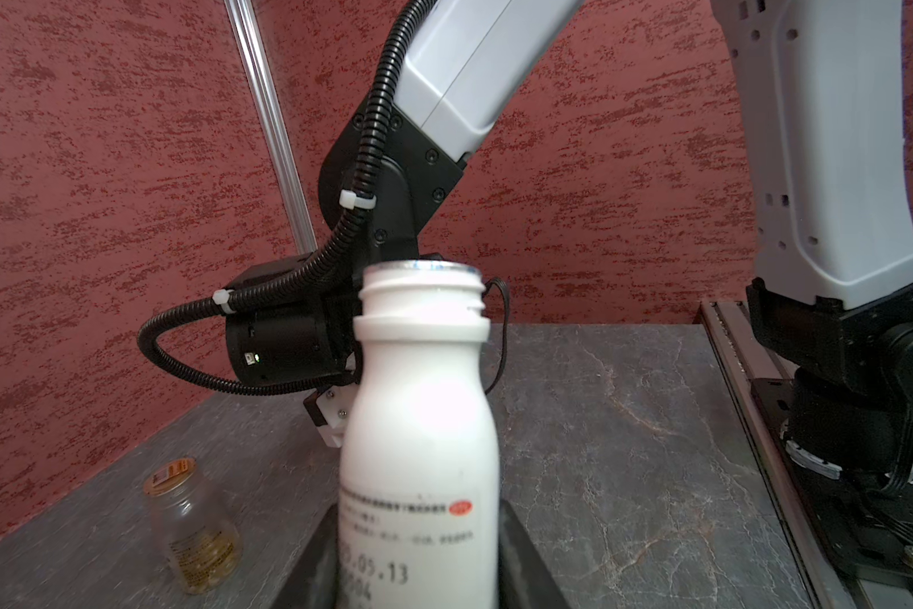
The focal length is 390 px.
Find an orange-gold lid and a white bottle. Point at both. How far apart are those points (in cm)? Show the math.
Orange-gold lid: at (177, 471), depth ≈ 30.6 cm
White bottle: at (419, 493), depth ≈ 6.7 cm
Offset in the image plane ≈ 21.4 cm
Depth offset = 30.6 - 6.7 = 23.9 cm
Straight-line distance = sqrt(offset in the image plane^2 + depth offset^2) = sqrt(21.4^2 + 23.9^2) = 32.1 cm
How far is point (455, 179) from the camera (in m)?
0.191
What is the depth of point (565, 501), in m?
0.324
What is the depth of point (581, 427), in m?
0.398
